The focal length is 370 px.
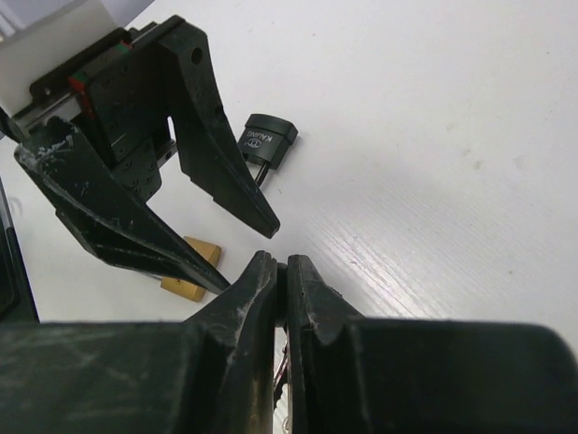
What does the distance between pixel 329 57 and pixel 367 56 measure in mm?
46

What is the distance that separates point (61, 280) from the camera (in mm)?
430

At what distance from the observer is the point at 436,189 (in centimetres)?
31.1

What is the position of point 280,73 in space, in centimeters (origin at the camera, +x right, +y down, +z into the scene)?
(-1.0, -17.5, 44.3)

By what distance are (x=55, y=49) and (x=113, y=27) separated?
1.06 inches

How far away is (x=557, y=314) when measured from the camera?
9.63 inches

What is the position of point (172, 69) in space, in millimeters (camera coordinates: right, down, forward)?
(-53, -67, 165)

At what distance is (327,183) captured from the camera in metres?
0.35

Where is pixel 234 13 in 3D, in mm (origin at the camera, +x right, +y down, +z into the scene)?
(-80, -299, 534)

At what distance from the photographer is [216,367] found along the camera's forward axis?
4.1 cm

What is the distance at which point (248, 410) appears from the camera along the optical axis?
60 millimetres

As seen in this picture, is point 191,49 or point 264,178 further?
point 264,178

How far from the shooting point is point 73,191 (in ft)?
0.46

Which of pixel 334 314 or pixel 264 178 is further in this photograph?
pixel 264 178

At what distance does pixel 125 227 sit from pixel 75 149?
0.04 m

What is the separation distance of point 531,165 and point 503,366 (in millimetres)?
320

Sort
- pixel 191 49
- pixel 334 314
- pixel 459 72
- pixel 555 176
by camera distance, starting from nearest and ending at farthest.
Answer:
pixel 334 314 → pixel 191 49 → pixel 555 176 → pixel 459 72

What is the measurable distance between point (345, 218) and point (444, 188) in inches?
3.46

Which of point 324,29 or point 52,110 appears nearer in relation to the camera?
point 52,110

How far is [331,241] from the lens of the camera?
0.33 m

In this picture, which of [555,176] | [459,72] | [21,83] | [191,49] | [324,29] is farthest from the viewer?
[324,29]

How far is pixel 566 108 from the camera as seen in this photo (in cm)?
30.0

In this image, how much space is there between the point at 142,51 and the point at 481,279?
26.3cm
